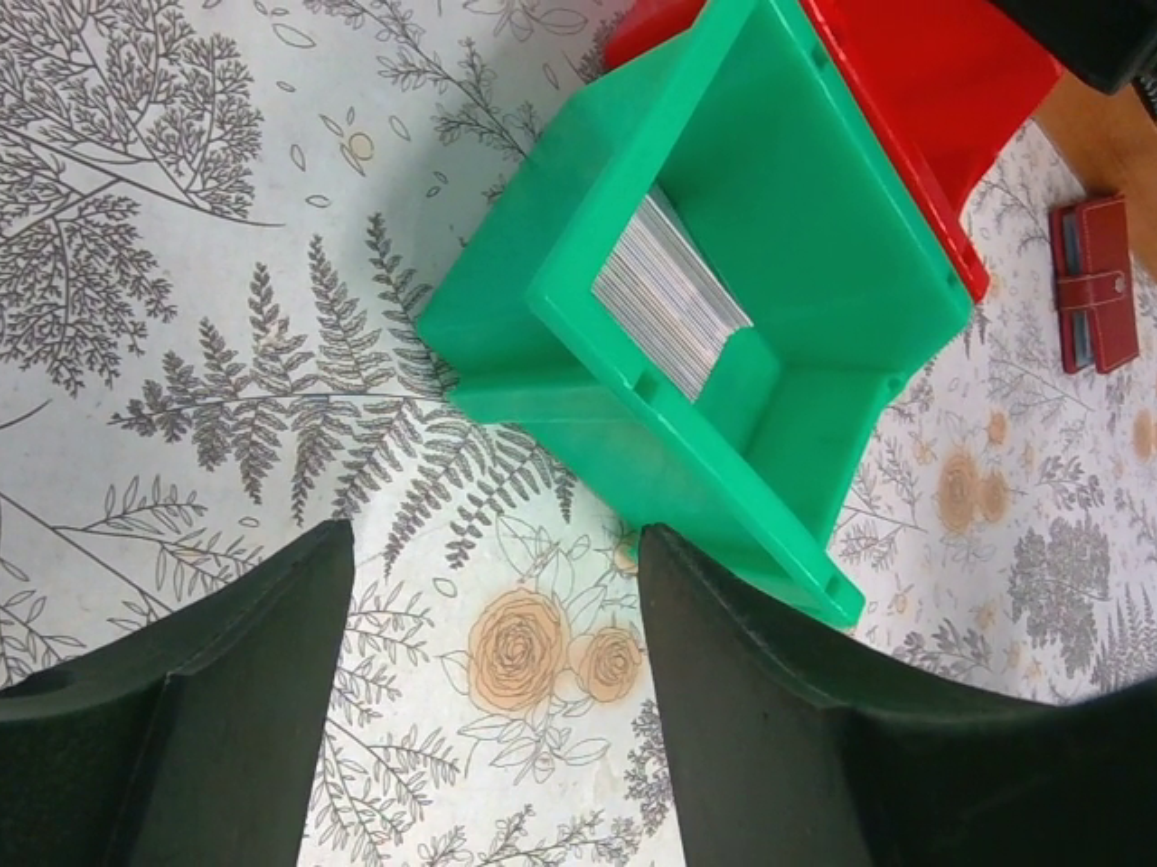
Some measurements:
### Measure the card holder for me, longest side. In centimeters, please. Use a full sentence.
The true length of the card holder, not its pixel size, is 10.4 cm.

### Could you estimate how far the wooden tray is from the camera? In centimeters, please. Use a full sentence.
The wooden tray is at a depth of 46.7 cm.

### Estimate depth: the card holder. In centimeters, please. Use a full sentence.
The camera's distance to the card holder comes out to 46.5 cm.

